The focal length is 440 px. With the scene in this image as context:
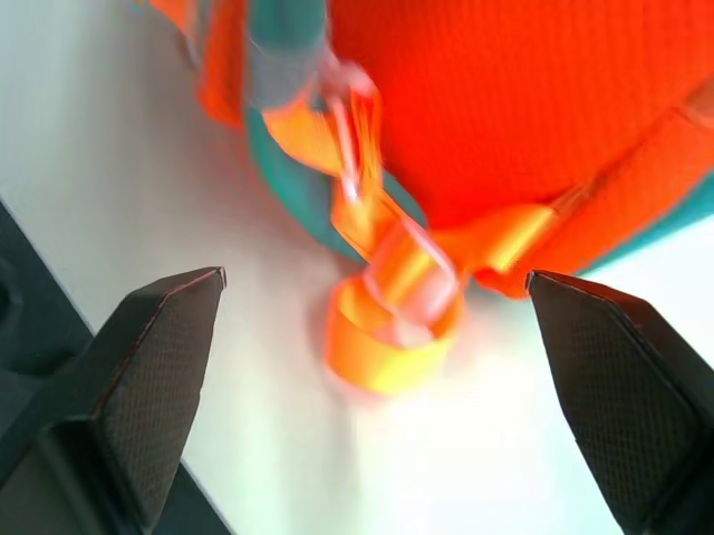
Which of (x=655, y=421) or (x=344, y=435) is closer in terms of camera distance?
(x=655, y=421)

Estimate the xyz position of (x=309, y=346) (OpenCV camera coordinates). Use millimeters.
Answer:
(-17, 33, 182)

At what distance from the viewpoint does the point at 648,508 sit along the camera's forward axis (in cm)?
6.4

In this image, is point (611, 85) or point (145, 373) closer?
point (145, 373)

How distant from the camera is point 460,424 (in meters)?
0.176

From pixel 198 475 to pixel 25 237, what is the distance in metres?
0.128

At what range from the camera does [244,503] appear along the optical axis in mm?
150

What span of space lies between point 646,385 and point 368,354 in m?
0.100

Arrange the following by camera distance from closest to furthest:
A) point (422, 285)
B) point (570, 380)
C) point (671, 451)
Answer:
point (671, 451), point (570, 380), point (422, 285)

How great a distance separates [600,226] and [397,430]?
0.104m

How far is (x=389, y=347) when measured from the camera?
0.150 m

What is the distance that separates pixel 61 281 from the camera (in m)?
0.182

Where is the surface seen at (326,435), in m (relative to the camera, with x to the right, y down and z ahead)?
(-0.009, 0.064, 0.168)

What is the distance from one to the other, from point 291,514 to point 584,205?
0.138 metres

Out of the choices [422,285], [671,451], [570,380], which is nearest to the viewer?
[671,451]

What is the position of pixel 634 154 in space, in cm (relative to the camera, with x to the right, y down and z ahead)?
(7.2, -2.9, 11.1)

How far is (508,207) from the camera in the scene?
0.464ft

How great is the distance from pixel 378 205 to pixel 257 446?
0.097 meters

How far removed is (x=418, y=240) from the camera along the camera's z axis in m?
0.138

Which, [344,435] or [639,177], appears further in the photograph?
[344,435]

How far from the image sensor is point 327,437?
0.167m

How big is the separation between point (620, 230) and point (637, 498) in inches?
3.21

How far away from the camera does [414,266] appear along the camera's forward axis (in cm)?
14.1
